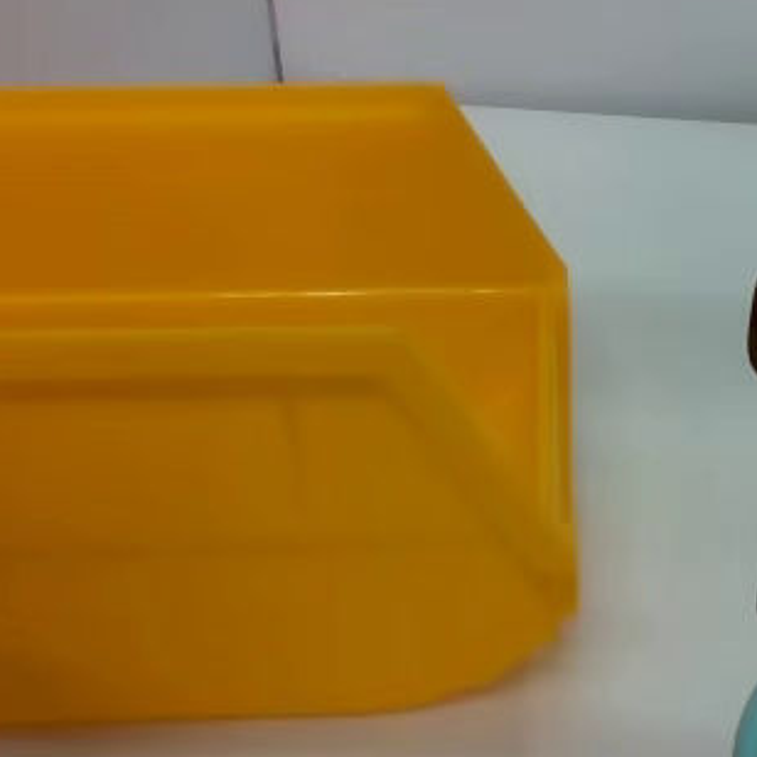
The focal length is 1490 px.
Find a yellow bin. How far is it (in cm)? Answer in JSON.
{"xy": [195, 369], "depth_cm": 30.6}
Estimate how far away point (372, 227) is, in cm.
43.3
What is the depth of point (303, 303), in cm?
44.4
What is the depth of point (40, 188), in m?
0.421
